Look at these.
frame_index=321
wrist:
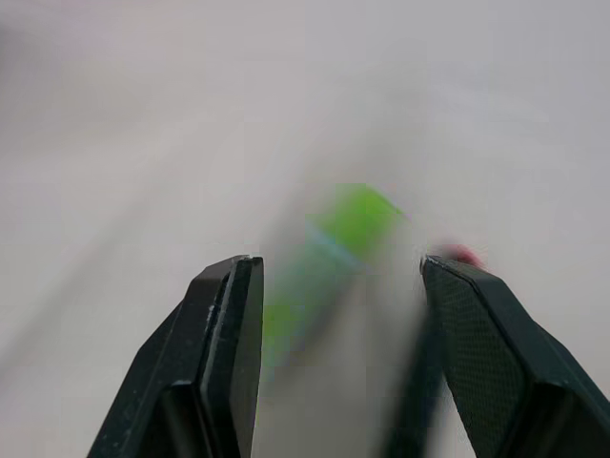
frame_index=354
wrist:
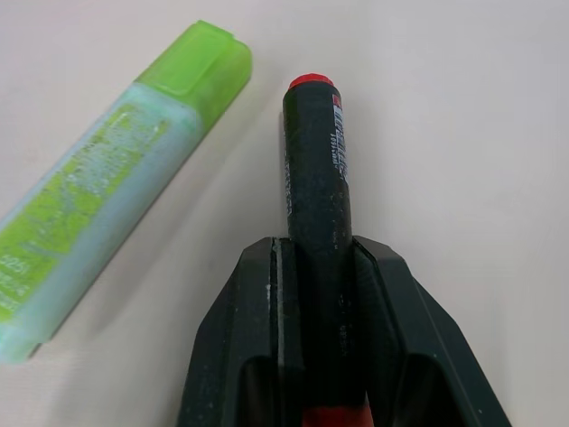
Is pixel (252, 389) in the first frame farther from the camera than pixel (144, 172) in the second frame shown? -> nope
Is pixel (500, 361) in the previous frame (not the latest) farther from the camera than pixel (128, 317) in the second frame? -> nope
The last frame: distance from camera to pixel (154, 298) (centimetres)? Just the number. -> 9.2
